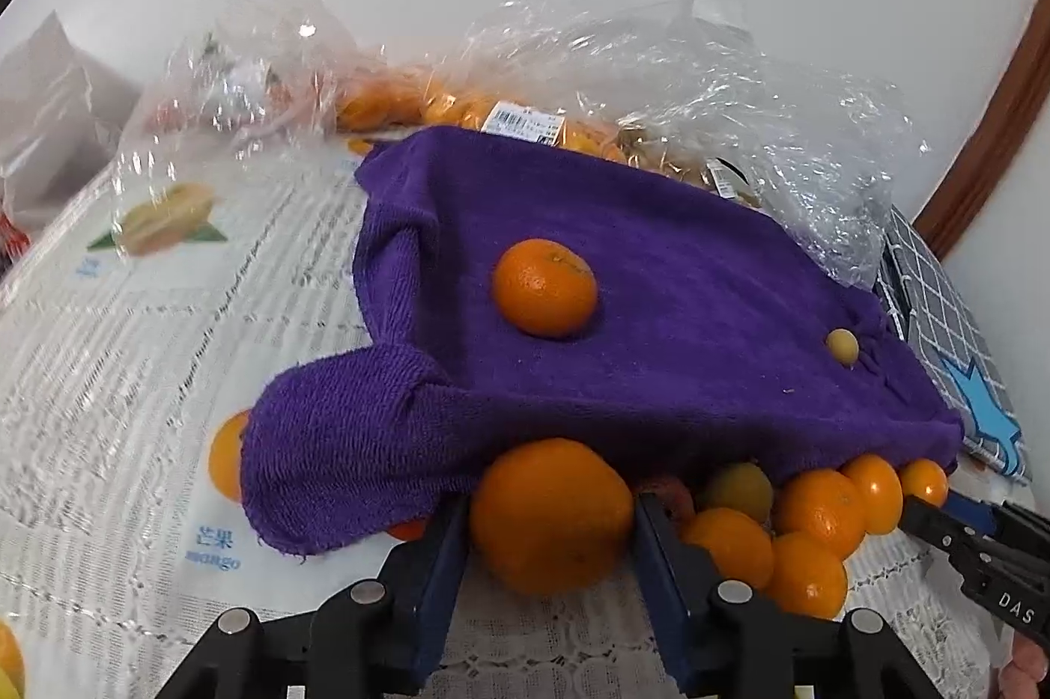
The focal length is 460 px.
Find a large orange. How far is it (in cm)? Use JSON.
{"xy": [552, 542], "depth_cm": 9.8}
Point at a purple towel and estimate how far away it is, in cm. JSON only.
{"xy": [668, 333], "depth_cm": 21.5}
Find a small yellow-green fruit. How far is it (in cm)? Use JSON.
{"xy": [842, 346], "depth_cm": 24.6}
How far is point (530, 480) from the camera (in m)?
0.10
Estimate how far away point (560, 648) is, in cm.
11.1
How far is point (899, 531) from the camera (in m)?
0.18
